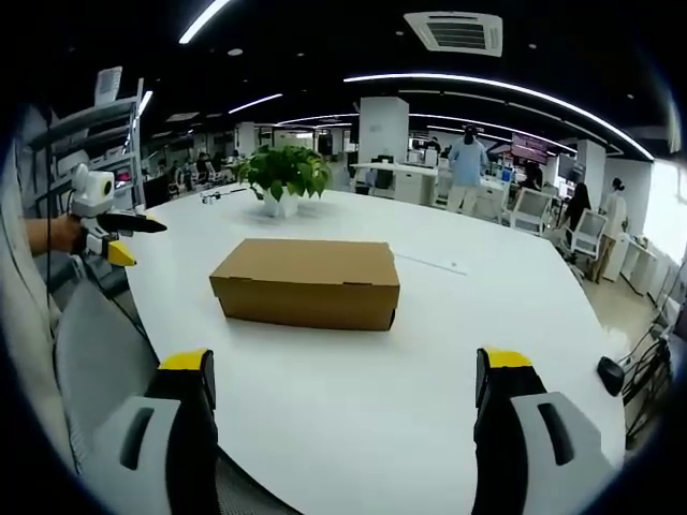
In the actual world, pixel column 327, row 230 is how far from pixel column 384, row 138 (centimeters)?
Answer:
Roughly 541.6 centimeters
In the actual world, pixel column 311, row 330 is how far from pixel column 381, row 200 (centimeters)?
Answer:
Roughly 94.4 centimeters
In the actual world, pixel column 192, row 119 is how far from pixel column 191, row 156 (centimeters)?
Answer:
Roughly 111.3 centimeters
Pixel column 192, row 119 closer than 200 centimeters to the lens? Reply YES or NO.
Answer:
NO
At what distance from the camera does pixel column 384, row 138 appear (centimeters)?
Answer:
Roughly 521.7 centimeters
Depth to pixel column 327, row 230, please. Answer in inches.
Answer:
Roughly 29.6 inches
